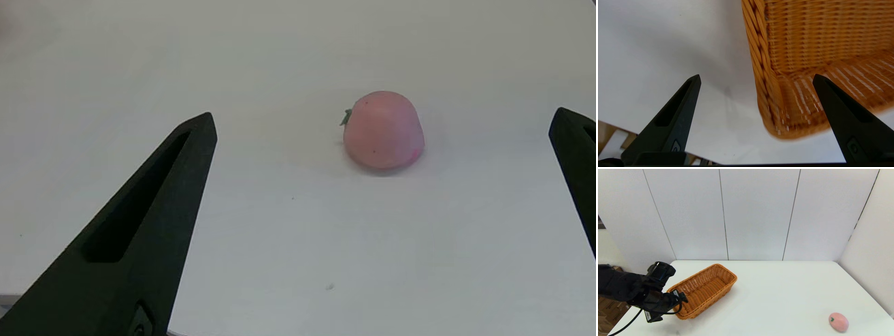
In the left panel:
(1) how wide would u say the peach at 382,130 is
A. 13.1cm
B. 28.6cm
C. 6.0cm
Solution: C. 6.0cm
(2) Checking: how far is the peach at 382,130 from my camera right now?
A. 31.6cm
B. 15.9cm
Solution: A. 31.6cm
